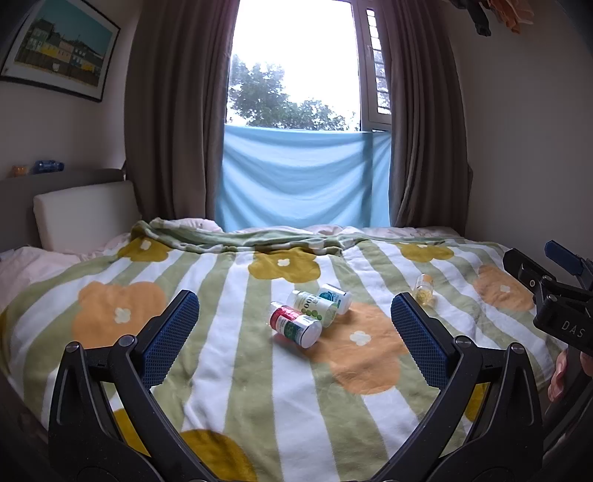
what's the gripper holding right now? Nothing, the jaws are empty
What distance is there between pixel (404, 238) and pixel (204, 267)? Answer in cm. 89.6 cm
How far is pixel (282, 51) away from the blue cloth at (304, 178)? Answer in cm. 91.1 cm
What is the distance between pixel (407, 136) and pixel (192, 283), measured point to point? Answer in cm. 138.5 cm
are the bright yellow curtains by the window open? The curtains are open, but they're a dark grey-brown, not bright yellow.
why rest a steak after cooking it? So the juices redistribute
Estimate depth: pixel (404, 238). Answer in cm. 102.9 cm
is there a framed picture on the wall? Yes, upper left
